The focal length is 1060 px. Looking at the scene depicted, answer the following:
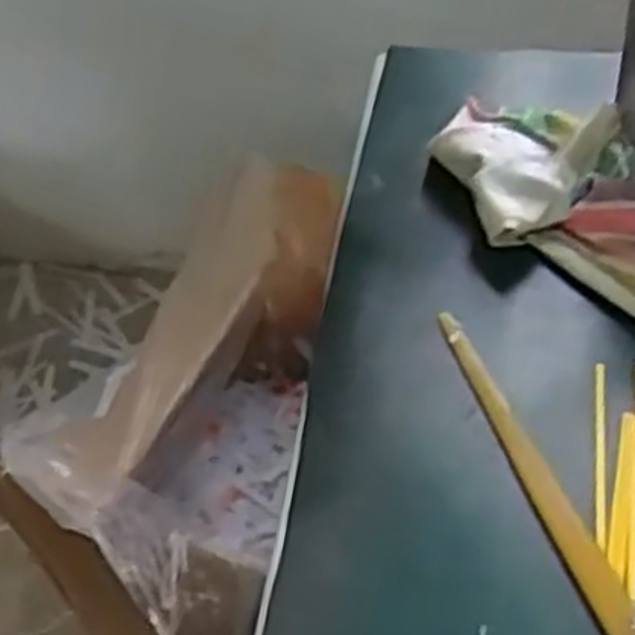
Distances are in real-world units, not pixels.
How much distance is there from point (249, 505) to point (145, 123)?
51.6cm

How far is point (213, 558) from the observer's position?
0.821 m

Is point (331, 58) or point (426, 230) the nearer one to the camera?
point (426, 230)

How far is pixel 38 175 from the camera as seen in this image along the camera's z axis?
1.465m

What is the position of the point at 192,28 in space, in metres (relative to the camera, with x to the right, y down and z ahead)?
(-0.136, -0.313, 1.199)

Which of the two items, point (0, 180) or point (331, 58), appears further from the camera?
point (0, 180)

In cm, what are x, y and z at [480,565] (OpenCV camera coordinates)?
(7.4, 11.2, 47.1)

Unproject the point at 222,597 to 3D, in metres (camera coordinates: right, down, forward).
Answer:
(-0.074, 0.217, 0.811)

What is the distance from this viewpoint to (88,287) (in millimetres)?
1554

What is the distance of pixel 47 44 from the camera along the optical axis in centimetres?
130.8

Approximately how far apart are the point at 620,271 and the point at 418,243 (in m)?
0.115

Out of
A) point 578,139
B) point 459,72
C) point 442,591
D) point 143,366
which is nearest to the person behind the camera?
point 442,591

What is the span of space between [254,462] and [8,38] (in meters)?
0.601

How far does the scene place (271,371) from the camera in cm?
119.8

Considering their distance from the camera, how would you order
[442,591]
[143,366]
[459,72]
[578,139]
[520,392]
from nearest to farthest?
[442,591] → [520,392] → [578,139] → [459,72] → [143,366]

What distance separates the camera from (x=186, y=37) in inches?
47.89

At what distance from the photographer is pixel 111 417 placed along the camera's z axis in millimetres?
1069

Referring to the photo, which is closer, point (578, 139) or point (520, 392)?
point (520, 392)

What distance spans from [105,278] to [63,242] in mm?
78

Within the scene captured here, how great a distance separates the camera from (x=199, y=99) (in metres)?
1.278

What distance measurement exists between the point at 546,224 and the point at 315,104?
2.187 ft

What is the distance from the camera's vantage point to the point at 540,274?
1.911 ft

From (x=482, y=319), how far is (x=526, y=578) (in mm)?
160
